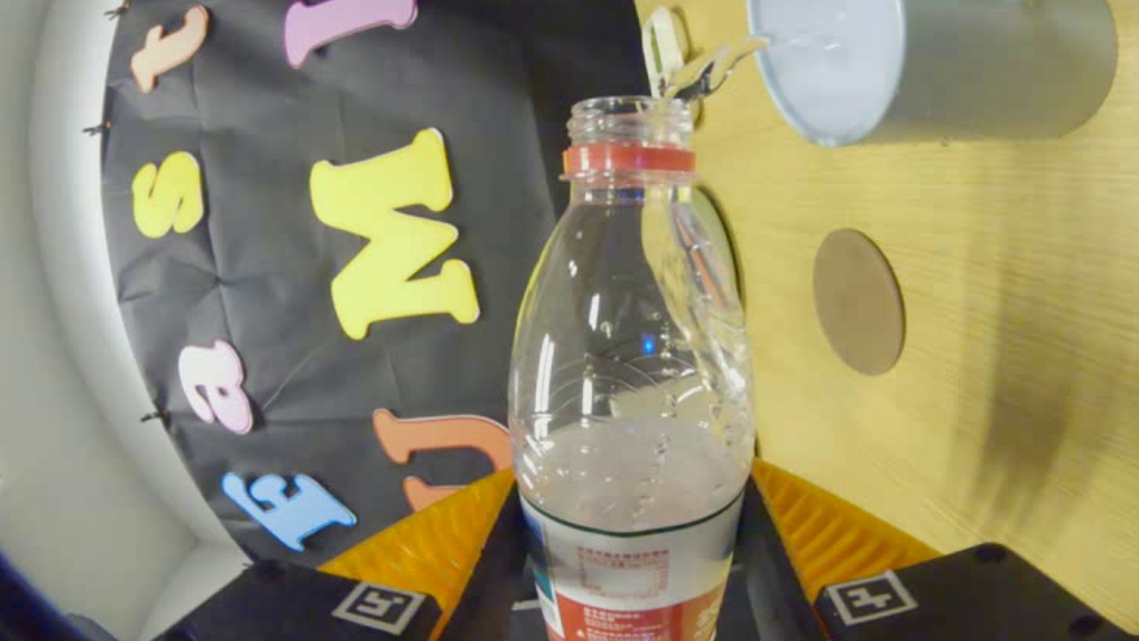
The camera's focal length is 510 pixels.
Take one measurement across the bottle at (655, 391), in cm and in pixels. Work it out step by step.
Actual span ≈ 5.5 cm
Opposite edges: (509, 402), (750, 384)
Span in the image = √((750 − 509)² + (402 − 384)²) = 242 px
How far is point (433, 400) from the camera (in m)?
0.84
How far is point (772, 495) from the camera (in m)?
0.11
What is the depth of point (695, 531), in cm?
10.1
